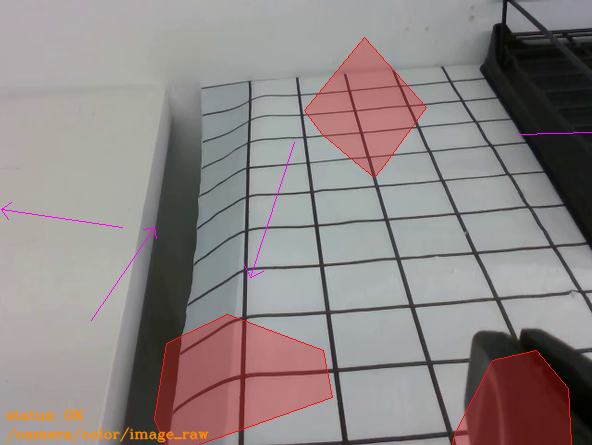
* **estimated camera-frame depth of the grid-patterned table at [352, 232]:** 0.372 m
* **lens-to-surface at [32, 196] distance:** 0.439 m
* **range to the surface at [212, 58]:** 0.541 m
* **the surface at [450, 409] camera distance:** 0.275 m
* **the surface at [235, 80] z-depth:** 0.556 m
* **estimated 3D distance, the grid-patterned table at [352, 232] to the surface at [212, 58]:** 0.265 m
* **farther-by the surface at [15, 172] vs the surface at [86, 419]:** 0.175 m
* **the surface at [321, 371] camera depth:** 0.296 m
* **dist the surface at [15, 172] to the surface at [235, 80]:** 0.217 m
